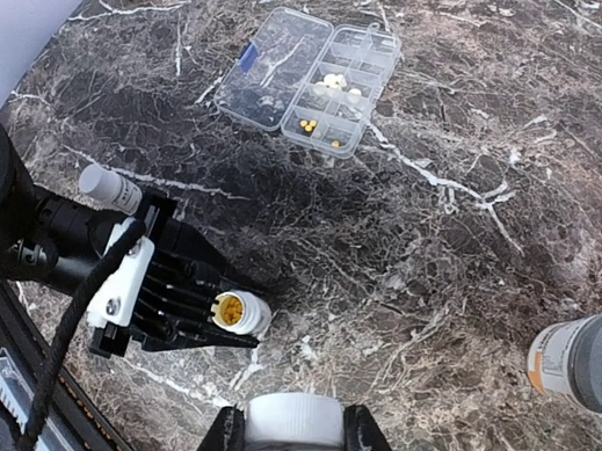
[request] If I'm looking through this camera, how far away is the point at column 385, row 106 (cm)?
[reply] 32.3 cm.
[request] is the point at column 404, row 299 further away than 10 cm from cam
(yes/no)
[reply] Yes.
[request] If you stretched a string from the point at column 537, row 121 straight to the point at column 216, row 174, how long would it be (cm)?
[reply] 28.2 cm.
[request] The point at column 277, row 424 is how far from the camera (cm)?
[reply] 8.0 cm.
